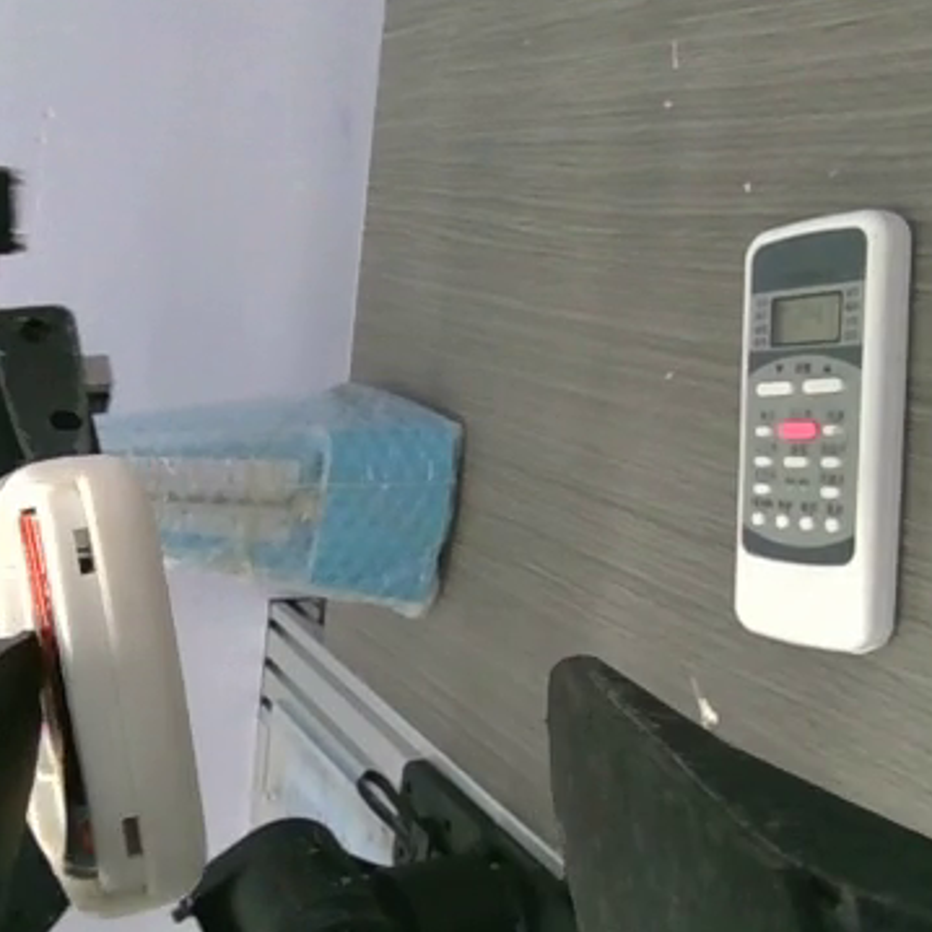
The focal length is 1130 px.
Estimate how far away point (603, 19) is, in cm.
45.2
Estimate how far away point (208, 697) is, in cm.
80.0
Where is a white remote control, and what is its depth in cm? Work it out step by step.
Location: (829, 263)
Edge pixels: (811, 646), (830, 215)
Apparent size = √((830 - 811)² + (646 - 215)²) = 431 px
Actual size ≈ 13.3 cm
Depth = focal length · actual size / apparent size = 1130 · 13.3 / 431 = 34.9 cm
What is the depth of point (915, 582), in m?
0.336
